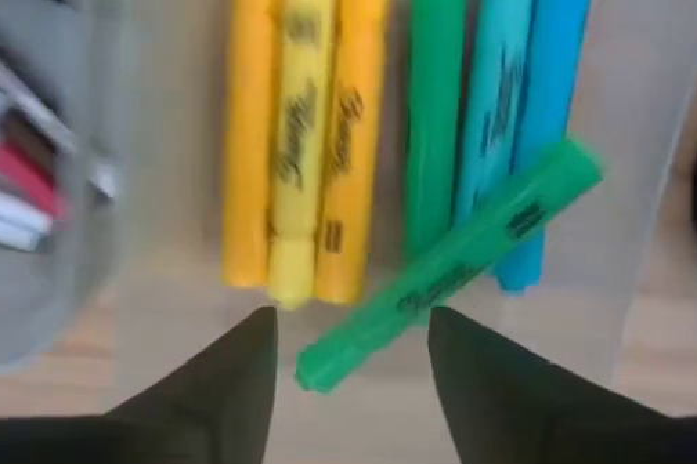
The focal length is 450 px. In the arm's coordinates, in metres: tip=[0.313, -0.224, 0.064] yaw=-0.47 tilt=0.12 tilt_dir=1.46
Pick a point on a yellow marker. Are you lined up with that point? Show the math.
Yellow marker: pixel (343, 239)
Going straight down, the gripper lands at: (350, 267)
Error right in the image ≈ -0.003 m
Error up in the image ≈ 0.010 m
Image right, in the arm's axes = (cos(yaw), sin(yaw)) = (cos(-0.47), sin(-0.47)) = (0.892, -0.453)
Image up, in the arm's axes = (-sin(yaw), cos(yaw)) = (0.453, 0.892)
Move = error right × image right + error up × image up = -0.003 × (0.892, -0.453) + 0.010 × (0.453, 0.892) = (0.002, 0.010) m
Goal = tip + move = (0.313, -0.224) + (0.002, 0.010) = (0.315, -0.214) m
Length of the move = √(0.002² + 0.010²) = 0.010 m
Lined up (within 0.02 m)? 0.010 < 0.02, so yes
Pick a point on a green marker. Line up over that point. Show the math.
Green marker: pixel (544, 189)
Going straight down, the gripper lands at: (350, 267)
Error right in the image ≈ 0.059 m
Error up in the image ≈ 0.029 m
Image right, in the arm's axes = (cos(yaw), sin(yaw)) = (cos(-0.47), sin(-0.47)) = (0.892, -0.453)
Image up, in the arm's axes = (-sin(yaw), cos(yaw)) = (0.453, 0.892)
Move = error right × image right + error up × image up = 0.059 × (0.892, -0.453) + 0.029 × (0.453, 0.892) = (0.066, -0.001) m
Goal = tip + move = (0.313, -0.224) + (0.066, -0.001) = (0.379, -0.225) m
Length of the move = √(0.066² + (-0.001)²) = 0.066 m
Lined up before moving (within 0.02 m)? 0.066 ≥ 0.02, so no
